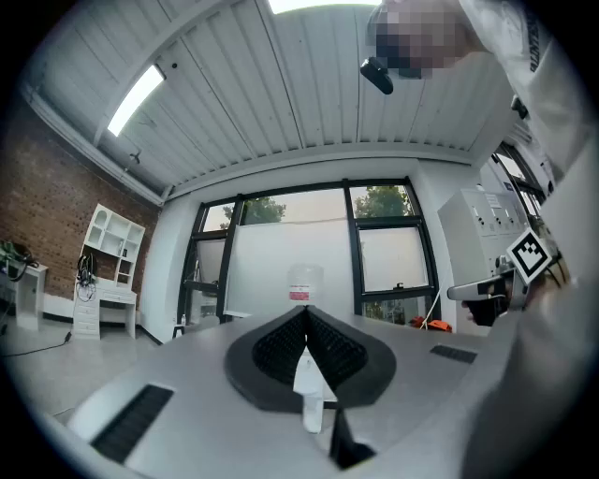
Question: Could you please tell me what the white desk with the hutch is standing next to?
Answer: The white desk with the hutch is standing next to a brick wall.

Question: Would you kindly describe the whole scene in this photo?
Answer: This is a wide, fisheye view of a bright indoor room with a white ribbed ceiling, a brick wall and dark-framed windows with trees outside. Black gripper fingers hold or touch a small white item in the foreground, above a grey surface. A person in light clothing, with their face blurred out, leans in from the right near a black-and-white square marker.

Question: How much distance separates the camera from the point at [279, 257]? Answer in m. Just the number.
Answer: 1.71

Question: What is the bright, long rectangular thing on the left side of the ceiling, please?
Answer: It is a ceiling light that is switched on.

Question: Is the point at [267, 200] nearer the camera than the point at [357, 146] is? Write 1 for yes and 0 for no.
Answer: 0

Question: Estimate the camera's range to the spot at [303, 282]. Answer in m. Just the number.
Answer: 0.92

